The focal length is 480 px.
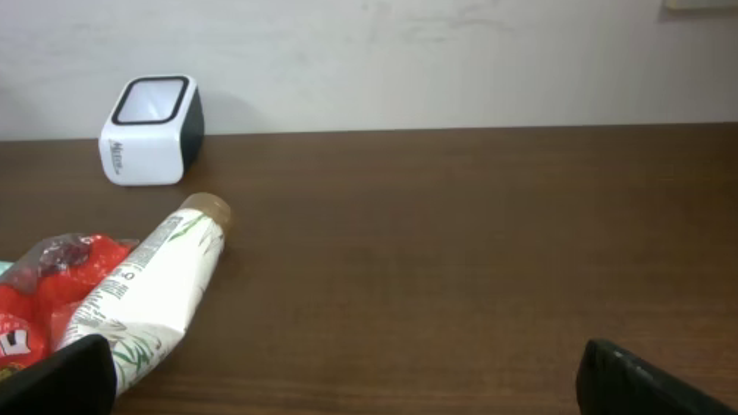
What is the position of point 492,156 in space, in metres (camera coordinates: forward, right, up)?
(0.559, 0.142, 0.060)

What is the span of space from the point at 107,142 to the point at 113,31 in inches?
6.70

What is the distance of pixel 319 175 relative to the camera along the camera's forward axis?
1.731 feet

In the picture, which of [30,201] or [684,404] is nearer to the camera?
[684,404]

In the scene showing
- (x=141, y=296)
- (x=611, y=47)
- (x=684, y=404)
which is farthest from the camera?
(x=611, y=47)

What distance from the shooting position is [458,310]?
1.135ft

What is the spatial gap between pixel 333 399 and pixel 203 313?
12.3 cm

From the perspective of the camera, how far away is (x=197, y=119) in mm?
559

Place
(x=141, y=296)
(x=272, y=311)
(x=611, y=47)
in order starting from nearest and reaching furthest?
(x=141, y=296)
(x=272, y=311)
(x=611, y=47)

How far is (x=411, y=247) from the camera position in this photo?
0.410 meters

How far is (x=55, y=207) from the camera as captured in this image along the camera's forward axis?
0.478 meters

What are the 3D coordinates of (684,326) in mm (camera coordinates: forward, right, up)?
(332, 211, -79)

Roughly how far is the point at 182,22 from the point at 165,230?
325mm

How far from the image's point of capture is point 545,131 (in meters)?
0.620

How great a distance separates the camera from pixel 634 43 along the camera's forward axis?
574mm

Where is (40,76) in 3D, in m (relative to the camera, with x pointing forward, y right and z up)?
(0.589, -0.430, 0.171)

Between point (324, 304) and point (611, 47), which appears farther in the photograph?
point (611, 47)

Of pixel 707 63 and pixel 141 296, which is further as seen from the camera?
pixel 707 63

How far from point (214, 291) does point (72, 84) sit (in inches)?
16.58

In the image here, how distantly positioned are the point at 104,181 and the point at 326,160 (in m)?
0.254

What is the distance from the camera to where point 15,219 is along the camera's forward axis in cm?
46.0

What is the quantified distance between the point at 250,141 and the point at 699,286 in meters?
0.488

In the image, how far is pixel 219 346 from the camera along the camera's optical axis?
0.319m
